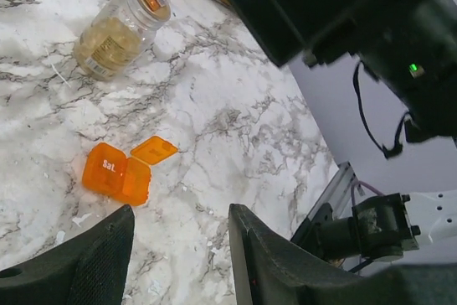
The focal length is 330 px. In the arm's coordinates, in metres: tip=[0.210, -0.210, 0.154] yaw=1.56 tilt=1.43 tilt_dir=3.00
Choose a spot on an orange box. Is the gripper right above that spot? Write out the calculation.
Orange box: at (116, 176)
Going straight down, the gripper lands at: (53, 263)
Error right in the image ~ 0.030 m
Error up in the image ~ 0.074 m
Image right, in the arm's axes = (cos(yaw), sin(yaw)) = (cos(1.56), sin(1.56)) = (0.011, 1.000)
Image up, in the arm's axes = (-sin(yaw), cos(yaw)) = (-1.000, 0.011)
Move = error right * image right + error up * image up = 0.030 * (0.011, 1.000) + 0.074 * (-1.000, 0.011) = (-0.074, 0.031) m
Goal = tip + move = (0.210, -0.210) + (-0.074, 0.031) = (0.136, -0.179) m
Distance to move = sqrt((-0.074)**2 + 0.031**2) = 0.080 m
Lined up (within 0.02 m)? 0.080 >= 0.02, so no
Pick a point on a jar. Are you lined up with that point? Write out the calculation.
Jar: at (122, 31)
Going straight down, the gripper lands at: (53, 263)
Error right in the image ~ -0.007 m, after correcting for the viewing angle (in raw pixels, the point is right of the landing spot)
Error up in the image ~ 0.182 m
Image right, in the arm's axes = (cos(yaw), sin(yaw)) = (cos(1.56), sin(1.56)) = (0.011, 1.000)
Image up, in the arm's axes = (-sin(yaw), cos(yaw)) = (-1.000, 0.011)
Move = error right * image right + error up * image up = -0.007 * (0.011, 1.000) + 0.182 * (-1.000, 0.011) = (-0.182, -0.005) m
Goal = tip + move = (0.210, -0.210) + (-0.182, -0.005) = (0.028, -0.215) m
Distance to move = sqrt((-0.182)**2 + (-0.005)**2) = 0.182 m
Lined up (within 0.02 m)? 0.182 >= 0.02, so no
